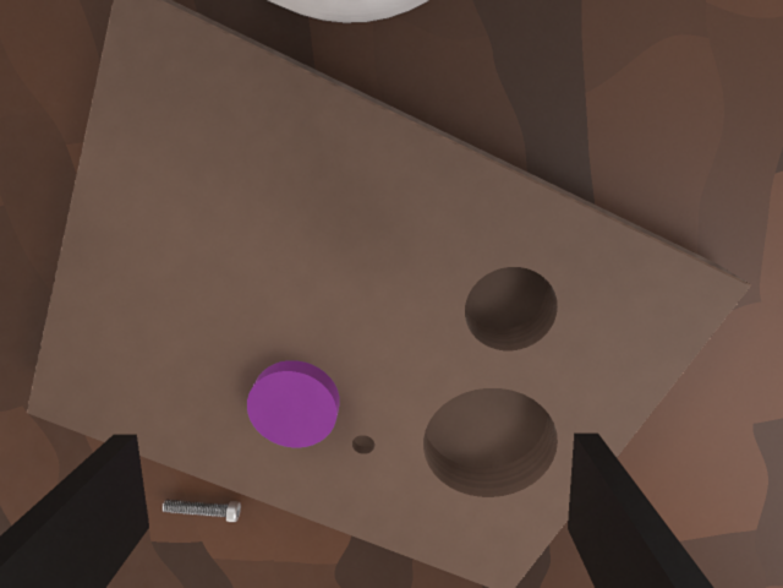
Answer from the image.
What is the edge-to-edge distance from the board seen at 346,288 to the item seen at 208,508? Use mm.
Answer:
roughly 21mm
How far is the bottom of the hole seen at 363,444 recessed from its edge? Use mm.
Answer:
roughly 4mm
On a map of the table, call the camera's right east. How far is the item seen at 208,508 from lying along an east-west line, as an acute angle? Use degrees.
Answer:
roughly 3°
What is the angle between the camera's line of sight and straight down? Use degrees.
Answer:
roughly 22°
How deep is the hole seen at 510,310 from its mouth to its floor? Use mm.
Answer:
roughly 15mm
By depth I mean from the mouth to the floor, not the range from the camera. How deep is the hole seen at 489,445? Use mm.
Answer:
roughly 15mm
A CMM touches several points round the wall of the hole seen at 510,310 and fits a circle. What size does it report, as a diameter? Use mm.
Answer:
roughly 27mm
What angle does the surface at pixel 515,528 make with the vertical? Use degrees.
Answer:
roughly 90°
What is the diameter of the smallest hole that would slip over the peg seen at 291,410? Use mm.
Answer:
roughly 29mm
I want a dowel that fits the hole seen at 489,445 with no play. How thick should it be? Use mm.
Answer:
roughly 44mm
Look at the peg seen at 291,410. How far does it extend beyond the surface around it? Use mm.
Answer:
roughly 7mm
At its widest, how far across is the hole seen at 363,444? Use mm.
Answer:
roughly 8mm
